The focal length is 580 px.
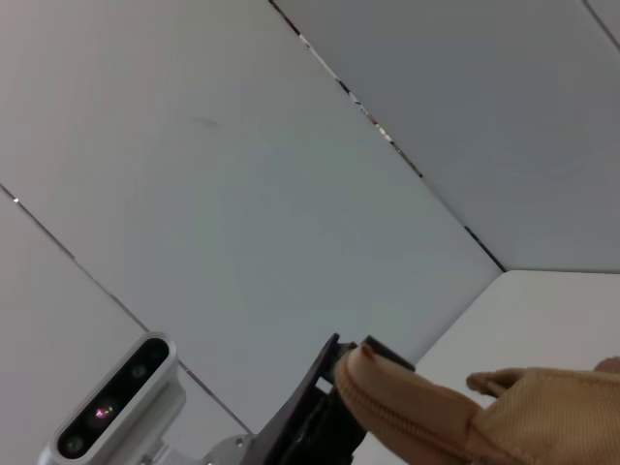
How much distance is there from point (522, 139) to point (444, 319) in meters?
0.33

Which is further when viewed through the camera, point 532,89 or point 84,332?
point 84,332

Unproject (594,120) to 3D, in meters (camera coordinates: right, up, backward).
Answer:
(0.231, 0.094, -0.494)

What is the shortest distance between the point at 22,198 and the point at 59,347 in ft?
0.61

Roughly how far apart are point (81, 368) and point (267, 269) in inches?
10.12

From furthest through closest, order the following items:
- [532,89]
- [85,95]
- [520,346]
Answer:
1. [85,95]
2. [520,346]
3. [532,89]

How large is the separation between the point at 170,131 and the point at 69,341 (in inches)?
11.36

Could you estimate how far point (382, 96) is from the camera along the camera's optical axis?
76.6cm

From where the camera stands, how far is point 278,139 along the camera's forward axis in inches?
31.35

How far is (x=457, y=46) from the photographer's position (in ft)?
1.85

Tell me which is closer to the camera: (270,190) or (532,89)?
(532,89)

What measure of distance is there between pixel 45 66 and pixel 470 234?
0.60 metres

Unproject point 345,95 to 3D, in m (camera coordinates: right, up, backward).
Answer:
(0.040, 0.194, -0.822)

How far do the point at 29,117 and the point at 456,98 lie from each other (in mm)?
504

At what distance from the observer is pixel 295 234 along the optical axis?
2.614ft

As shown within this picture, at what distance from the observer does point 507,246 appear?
798 millimetres

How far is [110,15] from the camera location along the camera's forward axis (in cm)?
74.0

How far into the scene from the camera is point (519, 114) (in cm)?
56.7

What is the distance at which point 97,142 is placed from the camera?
2.415 ft

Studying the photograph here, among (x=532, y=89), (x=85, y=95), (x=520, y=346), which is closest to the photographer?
(x=532, y=89)

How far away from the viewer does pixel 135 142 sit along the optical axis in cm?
74.8

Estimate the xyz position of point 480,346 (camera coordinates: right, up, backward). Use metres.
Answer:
(0.199, -0.136, -0.713)

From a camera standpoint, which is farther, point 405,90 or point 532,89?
point 405,90
